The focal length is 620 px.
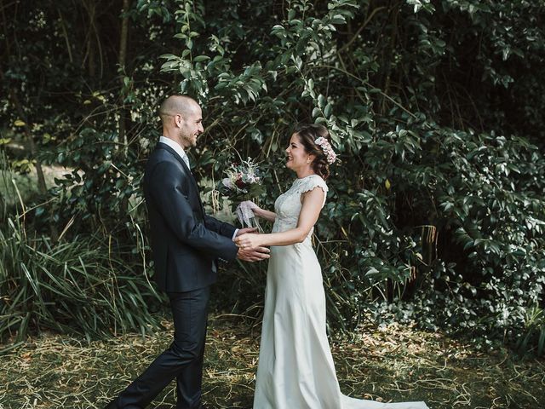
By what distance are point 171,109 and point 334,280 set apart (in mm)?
2404

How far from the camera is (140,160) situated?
5.11 meters

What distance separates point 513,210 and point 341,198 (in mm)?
1224

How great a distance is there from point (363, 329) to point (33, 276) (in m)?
2.67

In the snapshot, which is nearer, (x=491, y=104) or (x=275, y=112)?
(x=275, y=112)

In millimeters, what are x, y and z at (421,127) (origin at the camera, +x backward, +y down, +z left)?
(-4633, -573, -1112)

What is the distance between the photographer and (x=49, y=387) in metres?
4.13

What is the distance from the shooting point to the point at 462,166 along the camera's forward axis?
4.56 meters

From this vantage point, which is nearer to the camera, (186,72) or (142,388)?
(142,388)

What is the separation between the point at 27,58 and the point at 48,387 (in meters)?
3.52

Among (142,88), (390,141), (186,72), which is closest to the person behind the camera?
(186,72)

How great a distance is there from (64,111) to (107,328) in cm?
249

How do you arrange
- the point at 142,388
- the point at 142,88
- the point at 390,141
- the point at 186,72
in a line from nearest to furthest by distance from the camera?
the point at 142,388, the point at 186,72, the point at 390,141, the point at 142,88

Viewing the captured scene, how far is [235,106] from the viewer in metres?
4.95

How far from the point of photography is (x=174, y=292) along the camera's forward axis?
10.6ft

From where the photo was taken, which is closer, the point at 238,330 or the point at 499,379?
the point at 499,379

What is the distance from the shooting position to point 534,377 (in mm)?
4273

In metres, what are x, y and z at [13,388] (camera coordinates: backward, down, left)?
(-4.08, 1.21, 1.70)

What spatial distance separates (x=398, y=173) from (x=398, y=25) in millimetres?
1521

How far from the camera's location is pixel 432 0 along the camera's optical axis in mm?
5062

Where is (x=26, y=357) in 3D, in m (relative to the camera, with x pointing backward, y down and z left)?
(-4.56, 1.12, 1.80)

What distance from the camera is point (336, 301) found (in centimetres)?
499

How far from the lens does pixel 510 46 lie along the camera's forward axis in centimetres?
473
